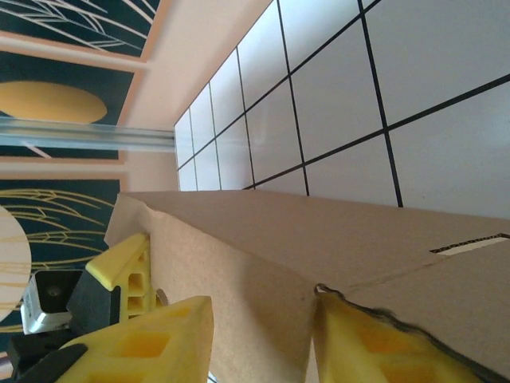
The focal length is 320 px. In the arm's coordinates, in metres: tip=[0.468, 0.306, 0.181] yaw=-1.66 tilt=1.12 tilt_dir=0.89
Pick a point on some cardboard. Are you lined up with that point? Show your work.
Cardboard: at (252, 249)
Where the gripper would land if it went straight down: (273, 308)
Error right in the image ≈ -0.018 m
Error up in the image ≈ 0.017 m
Image right, in the arm's axes = (cos(yaw), sin(yaw)) = (cos(-1.66), sin(-1.66)) = (-0.089, -0.996)
Image up, in the arm's axes = (-sin(yaw), cos(yaw)) = (0.996, -0.089)
Move = error right × image right + error up × image up = -0.018 × (-0.089, -0.996) + 0.017 × (0.996, -0.089) = (0.019, 0.016) m
Goal = tip + move = (0.468, 0.306) + (0.019, 0.016) = (0.487, 0.322) m
Length of the move = √(0.019² + 0.016²) = 0.025 m
Lined up (within 0.02 m)? 0.025 ≥ 0.02, so no
